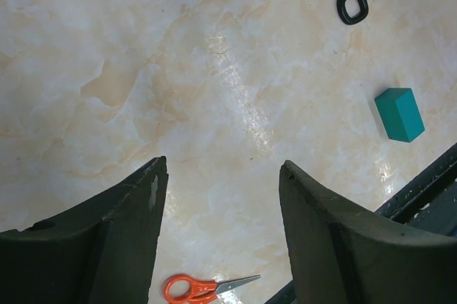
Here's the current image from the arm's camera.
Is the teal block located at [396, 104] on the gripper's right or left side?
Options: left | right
right
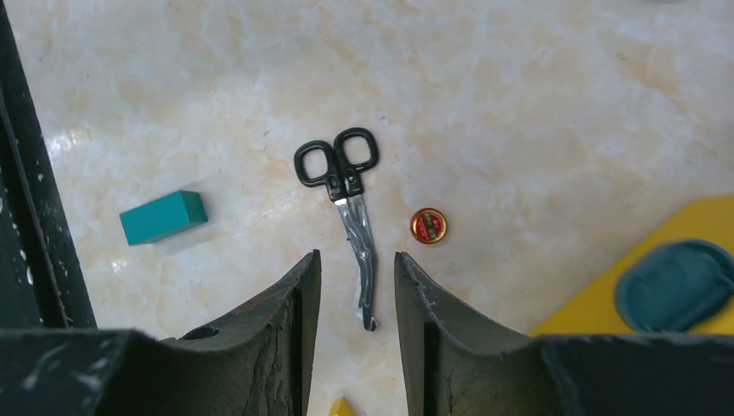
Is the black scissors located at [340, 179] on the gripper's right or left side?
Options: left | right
left
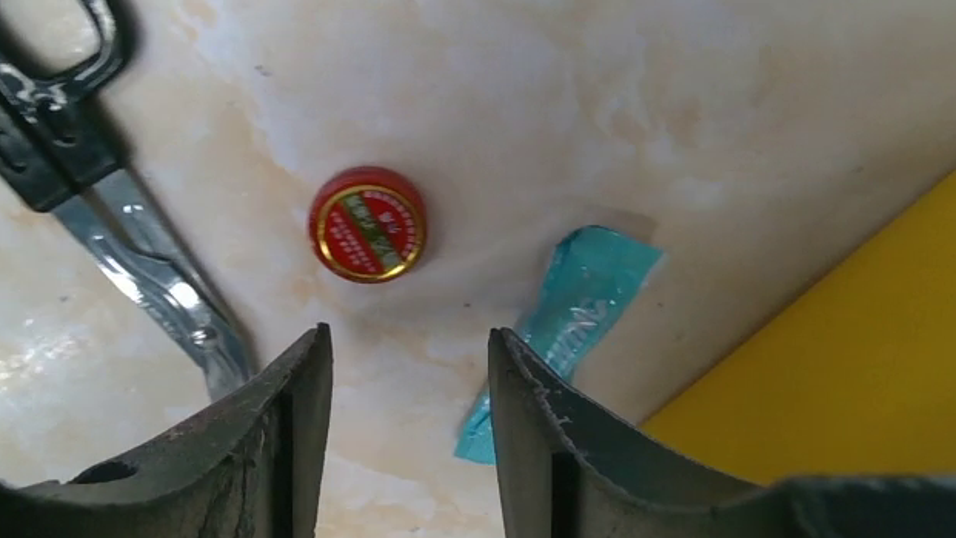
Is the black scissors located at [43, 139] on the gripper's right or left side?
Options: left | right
left
